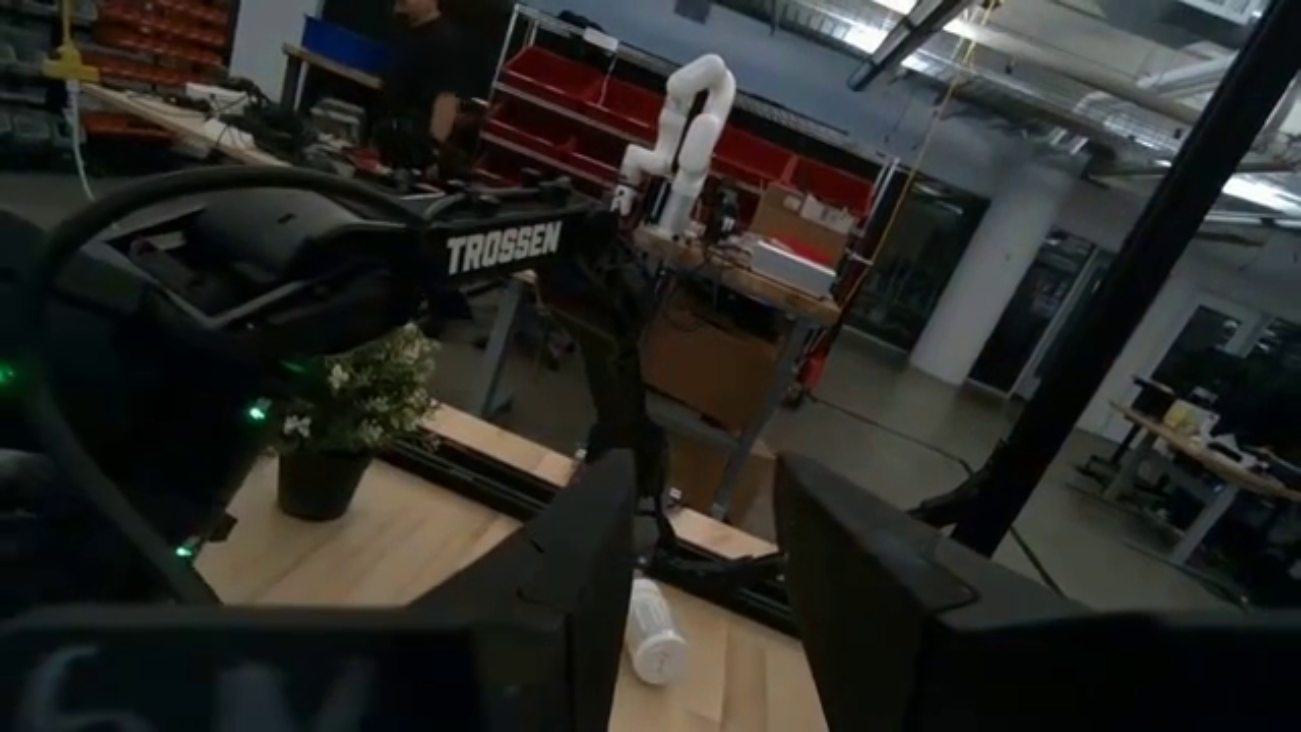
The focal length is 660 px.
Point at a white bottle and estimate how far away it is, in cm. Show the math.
Location: (657, 647)
Opposite edges: (656, 584), (656, 684)
Span in the image = 684 − 584 = 100 px
True span ≈ 9.4 cm
Depth = focal length × true span ÷ span in the image = 660 × 9.4 ÷ 100 = 62.0 cm
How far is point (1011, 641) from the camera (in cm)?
5.2
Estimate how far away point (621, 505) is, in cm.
8.4
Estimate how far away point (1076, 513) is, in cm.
478.1
